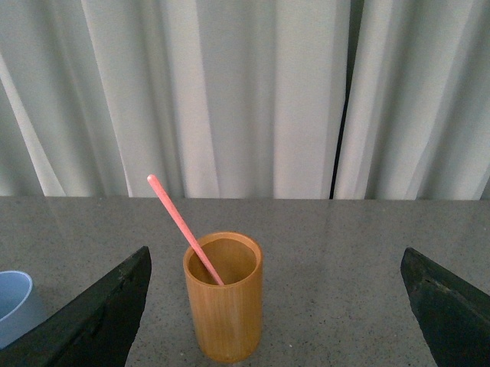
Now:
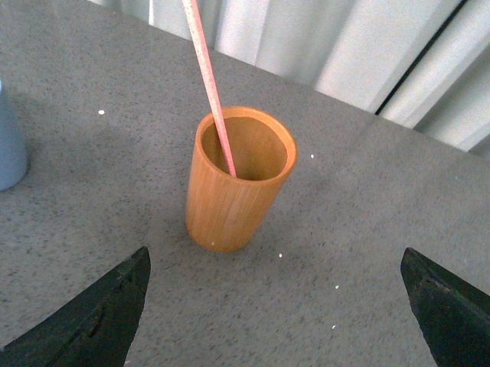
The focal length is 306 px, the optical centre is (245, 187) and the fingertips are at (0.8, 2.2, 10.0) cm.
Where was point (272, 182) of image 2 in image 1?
[249, 278]
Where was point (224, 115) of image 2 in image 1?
[200, 244]
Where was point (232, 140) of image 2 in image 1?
[213, 260]
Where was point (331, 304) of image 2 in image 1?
out of view
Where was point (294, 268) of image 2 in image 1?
[306, 353]
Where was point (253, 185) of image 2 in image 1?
[235, 286]
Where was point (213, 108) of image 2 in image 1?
[190, 242]
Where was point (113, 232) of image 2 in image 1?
out of view
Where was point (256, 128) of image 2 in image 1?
[228, 245]
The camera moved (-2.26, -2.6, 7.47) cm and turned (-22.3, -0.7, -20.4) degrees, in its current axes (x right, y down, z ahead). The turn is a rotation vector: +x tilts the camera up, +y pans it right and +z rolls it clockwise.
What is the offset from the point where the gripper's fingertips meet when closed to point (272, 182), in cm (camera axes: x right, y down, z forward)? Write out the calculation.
Match in image 1: (249, 278)
Lens distortion: small
With the camera's turn undone = (249, 278) rotated by (22.3, 0.7, 20.4) degrees = (242, 155)
Shift in x = 242 - 272 = -30 px
Pixels from centre = 242 - 245 = -3 px
Depth = (focal length * move right - pixels from centre * move ahead) / shift = (306 * (-2.26) - (-3) * 7.47) / (-30) = (-691.56 - (-22.41)) / (-30) = -669.15 / (-30) = 22.3 cm
Right of the camera = (x - centre x) * depth / focal length = (272 - 245) * 22.3 / 306 = 2.0 cm
Down from the camera = (y - centre y) * depth / focal length = (182 - 187) * 22.3 / 306 = -0.4 cm
From the fingertips = (right, down, depth) - fingertips = (2.0, -0.4, 22.3) - (0.8, 2.2, 10.0) = (1.2, -2.6, 12.3) cm
Is that point where the fingertips would close? no
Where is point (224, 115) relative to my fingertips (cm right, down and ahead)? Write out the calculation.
Match in image 1: (200, 244)
Lens distortion: small
With the camera's turn undone = (200, 244) rotated by (22.3, 0.7, 20.4) degrees = (207, 107)
Shift in x = 207 - 224 = -17 px
Pixels from centre = 207 - 245 = -38 px
Depth = (focal length * move right - pixels from centre * move ahead) / shift = (306 * (-2.26) - (-38) * 7.47) / (-17) = (-691.56 - (-283.86)) / (-17) = -407.7 / (-17) = 24.0 cm
Right of the camera = (x - centre x) * depth / focal length = (224 - 245) * 24.0 / 306 = -1.6 cm
Down from the camera = (y - centre y) * depth / focal length = (115 - 187) * 24.0 / 306 = -5.6 cm
From the fingertips = (right, down, depth) - fingertips = (-1.6, -5.6, 24.0) - (0.8, 2.2, 10.0) = (-2.4, -7.8, 14.0) cm
Is that point where the fingertips would close? no
